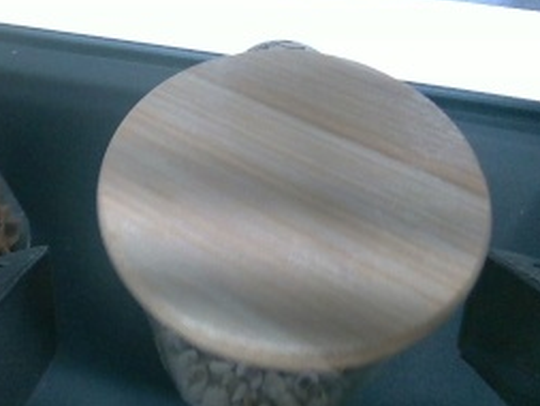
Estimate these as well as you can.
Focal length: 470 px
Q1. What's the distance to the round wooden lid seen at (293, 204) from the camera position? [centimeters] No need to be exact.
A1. approximately 8cm

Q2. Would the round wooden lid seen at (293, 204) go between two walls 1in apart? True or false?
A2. false

